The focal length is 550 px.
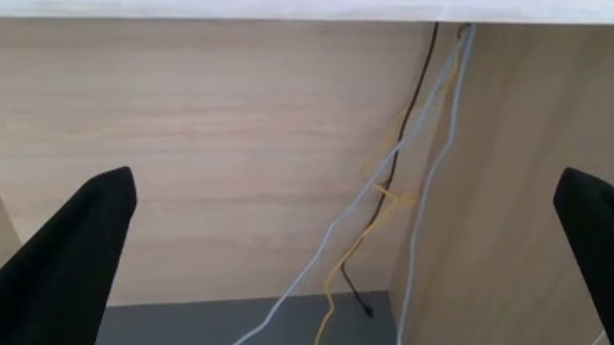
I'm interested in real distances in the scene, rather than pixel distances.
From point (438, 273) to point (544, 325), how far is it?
29.5 cm

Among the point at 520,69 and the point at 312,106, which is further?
the point at 312,106

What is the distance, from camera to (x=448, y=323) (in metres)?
0.884

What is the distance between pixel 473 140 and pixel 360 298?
528 mm

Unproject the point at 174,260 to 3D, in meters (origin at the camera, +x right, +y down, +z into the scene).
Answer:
(-0.260, 0.172, 1.068)

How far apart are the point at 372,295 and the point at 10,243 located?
2.316ft

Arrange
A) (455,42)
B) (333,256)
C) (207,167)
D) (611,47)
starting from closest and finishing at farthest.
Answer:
(611,47)
(455,42)
(207,167)
(333,256)

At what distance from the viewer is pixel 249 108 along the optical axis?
84.8cm

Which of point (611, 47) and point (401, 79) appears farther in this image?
point (401, 79)

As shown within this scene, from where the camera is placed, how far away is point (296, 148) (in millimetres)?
912

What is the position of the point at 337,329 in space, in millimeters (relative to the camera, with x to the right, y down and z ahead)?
(59, 327, 1138)

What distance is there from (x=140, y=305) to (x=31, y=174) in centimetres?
39.1

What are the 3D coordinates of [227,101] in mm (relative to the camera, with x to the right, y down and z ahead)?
(-120, -101, 837)

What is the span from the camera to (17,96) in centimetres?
78.9

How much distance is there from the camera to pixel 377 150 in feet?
3.043

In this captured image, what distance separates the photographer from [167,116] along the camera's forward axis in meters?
0.842

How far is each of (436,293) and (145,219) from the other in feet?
1.713

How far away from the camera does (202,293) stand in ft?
3.781

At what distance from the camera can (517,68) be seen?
66.5 cm

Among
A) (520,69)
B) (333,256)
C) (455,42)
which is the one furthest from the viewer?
(333,256)

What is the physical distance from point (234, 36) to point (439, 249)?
46.4 centimetres

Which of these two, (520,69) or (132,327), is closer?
(520,69)

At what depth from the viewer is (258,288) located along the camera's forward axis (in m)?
1.161
